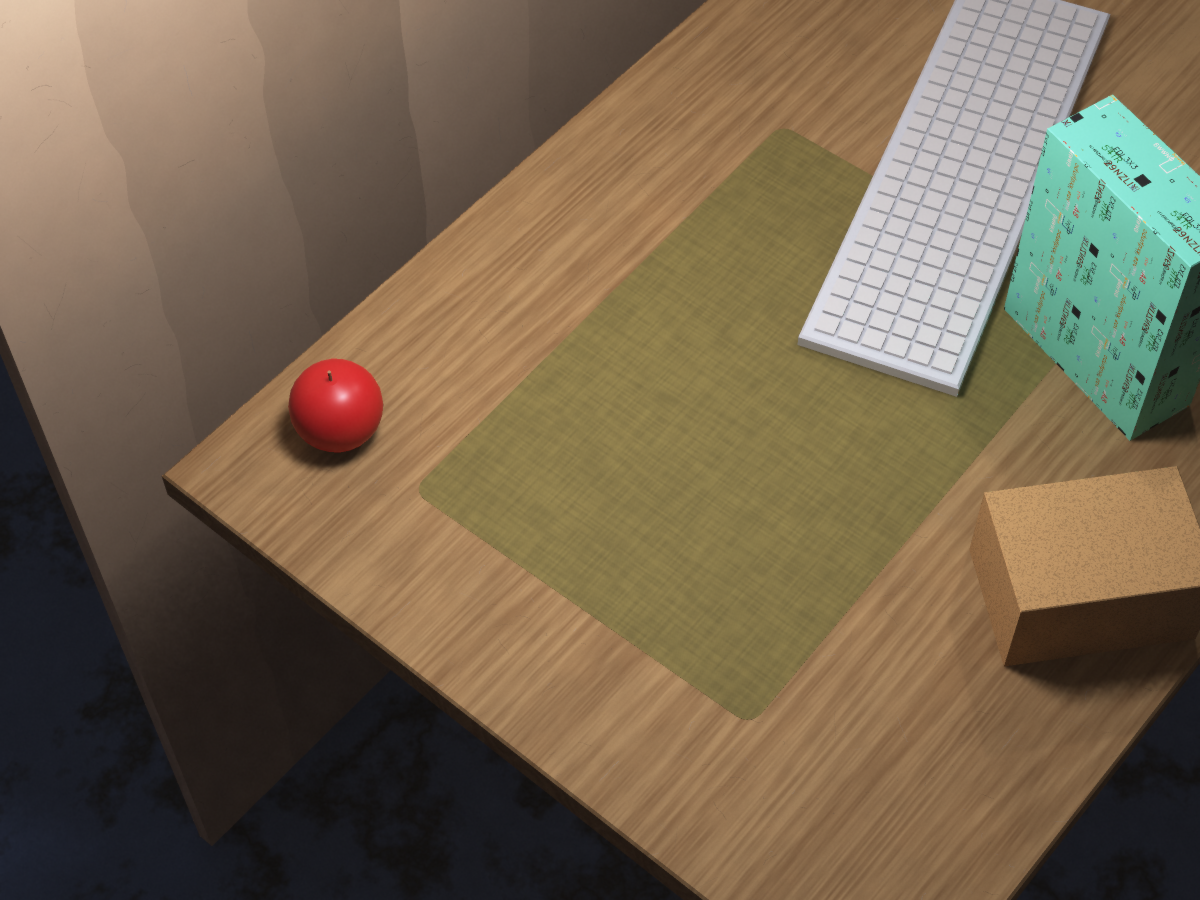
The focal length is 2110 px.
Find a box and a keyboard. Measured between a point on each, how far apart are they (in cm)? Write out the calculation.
Box: pixel (1089, 565), depth ~ 144.2 cm
Keyboard: pixel (953, 191), depth ~ 171.2 cm
Offset across the image ~ 29.3 cm
Depth offset = 171.2 - 144.2 = 27.0 cm
Total distance = sqrt(offset across the image**2 + depth offset**2) = sqrt(29.3**2 + 27.0**2) = 39.8 cm
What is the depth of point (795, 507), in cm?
156.4
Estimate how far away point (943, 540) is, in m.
1.55
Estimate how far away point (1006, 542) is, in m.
1.45
